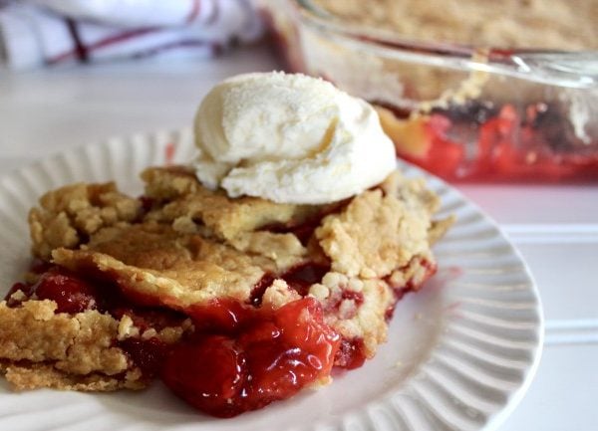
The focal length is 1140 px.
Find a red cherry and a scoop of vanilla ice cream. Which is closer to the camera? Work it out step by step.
Red cherry: pixel (206, 374), depth ≈ 28.2 cm
Scoop of vanilla ice cream: pixel (290, 139), depth ≈ 32.6 cm
Compare the depths: 28.2 < 32.6
Closer to the camera: red cherry
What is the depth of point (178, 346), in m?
0.292
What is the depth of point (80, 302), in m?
0.294
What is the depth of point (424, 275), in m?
0.338
